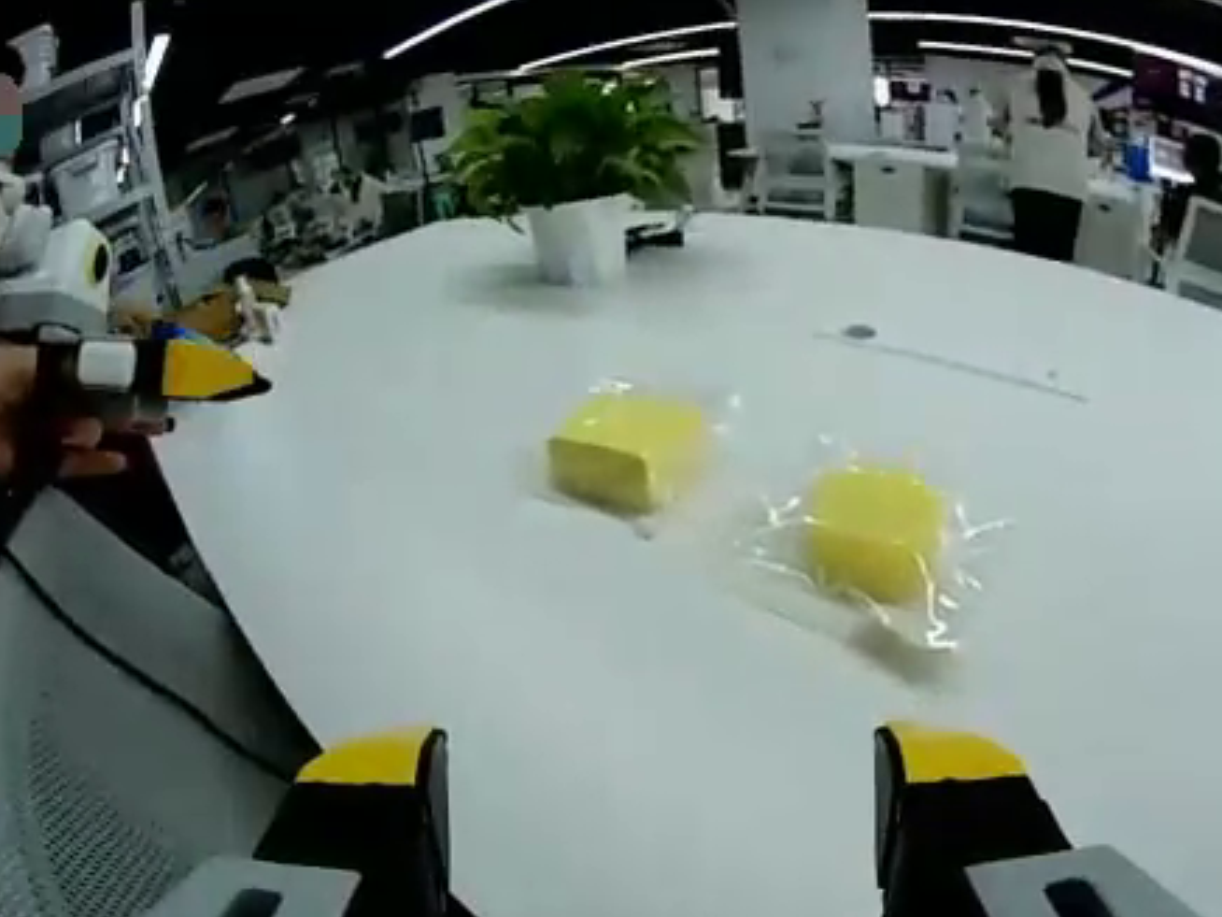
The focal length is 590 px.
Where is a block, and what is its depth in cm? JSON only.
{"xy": [629, 450], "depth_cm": 38.0}
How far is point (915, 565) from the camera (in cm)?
28.5
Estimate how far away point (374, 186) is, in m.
4.51
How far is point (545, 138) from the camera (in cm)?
70.8
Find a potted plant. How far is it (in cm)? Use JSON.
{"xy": [559, 155], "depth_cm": 69.1}
